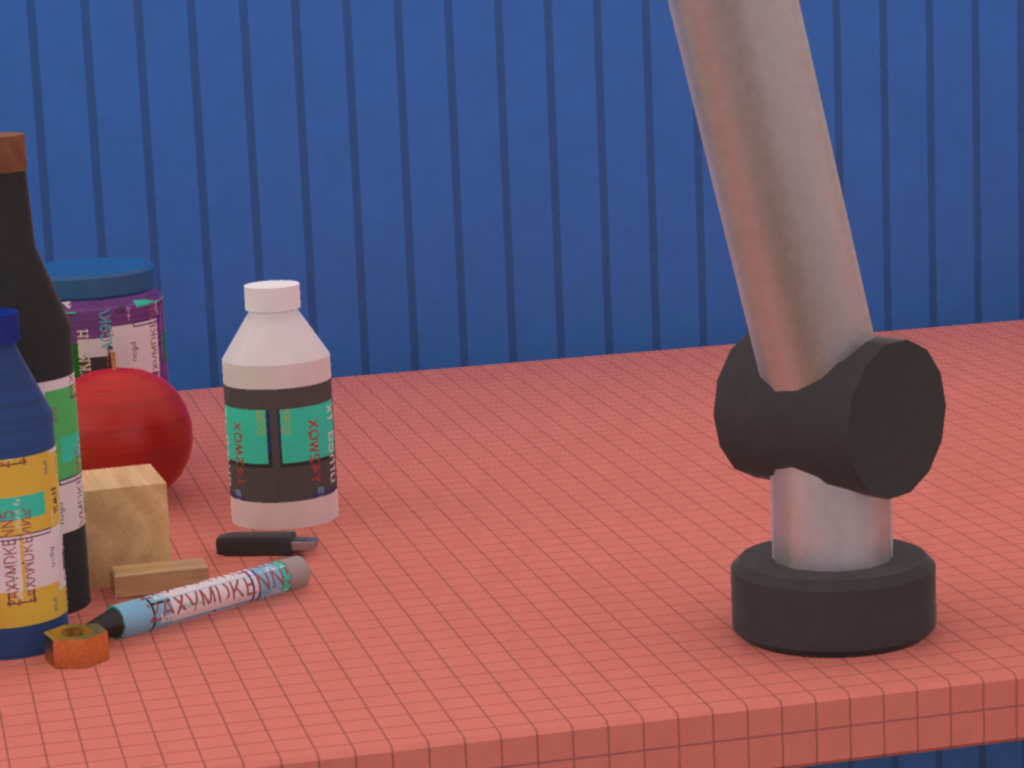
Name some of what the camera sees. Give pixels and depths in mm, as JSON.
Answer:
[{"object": "USB stick", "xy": [263, 543], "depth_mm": 1383}, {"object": "nut", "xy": [76, 646], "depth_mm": 1196}]

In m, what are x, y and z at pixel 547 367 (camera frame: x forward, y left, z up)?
(1.891, -0.025, 0.012)

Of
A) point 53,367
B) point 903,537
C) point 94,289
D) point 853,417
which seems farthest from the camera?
point 94,289

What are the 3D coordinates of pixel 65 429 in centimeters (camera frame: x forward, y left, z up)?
(127.9, 21.4, -2.2)

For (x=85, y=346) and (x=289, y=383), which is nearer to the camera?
(x=289, y=383)

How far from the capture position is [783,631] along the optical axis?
1167mm

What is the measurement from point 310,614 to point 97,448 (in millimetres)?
257

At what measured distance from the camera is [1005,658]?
115.4 centimetres

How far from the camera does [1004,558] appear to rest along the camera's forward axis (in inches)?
51.95

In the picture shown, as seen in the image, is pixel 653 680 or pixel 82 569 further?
pixel 82 569

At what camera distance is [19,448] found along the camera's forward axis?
3.945 feet

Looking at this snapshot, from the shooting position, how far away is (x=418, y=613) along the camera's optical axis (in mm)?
1265

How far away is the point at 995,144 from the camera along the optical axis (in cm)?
205.7

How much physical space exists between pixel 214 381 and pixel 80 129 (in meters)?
0.207

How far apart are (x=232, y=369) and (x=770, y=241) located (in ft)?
1.333

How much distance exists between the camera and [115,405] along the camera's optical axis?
4.860ft

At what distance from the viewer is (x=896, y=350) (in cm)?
115.5

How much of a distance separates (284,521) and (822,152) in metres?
0.443
